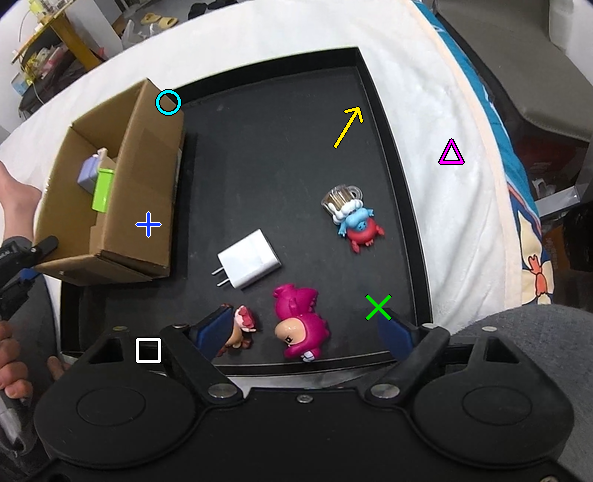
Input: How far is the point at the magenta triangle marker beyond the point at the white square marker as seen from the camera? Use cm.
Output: 17.4 centimetres
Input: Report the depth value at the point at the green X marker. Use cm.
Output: 23.1 centimetres
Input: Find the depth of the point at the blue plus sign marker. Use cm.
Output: 21.5 centimetres
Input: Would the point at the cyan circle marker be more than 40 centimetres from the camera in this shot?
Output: no
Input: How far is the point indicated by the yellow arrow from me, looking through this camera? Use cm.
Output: 28.4 centimetres
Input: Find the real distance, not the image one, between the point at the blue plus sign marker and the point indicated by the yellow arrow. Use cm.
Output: 25.1 centimetres
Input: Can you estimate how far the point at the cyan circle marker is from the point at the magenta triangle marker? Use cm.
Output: 31.1 centimetres
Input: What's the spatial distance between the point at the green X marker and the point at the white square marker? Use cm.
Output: 19.4 centimetres
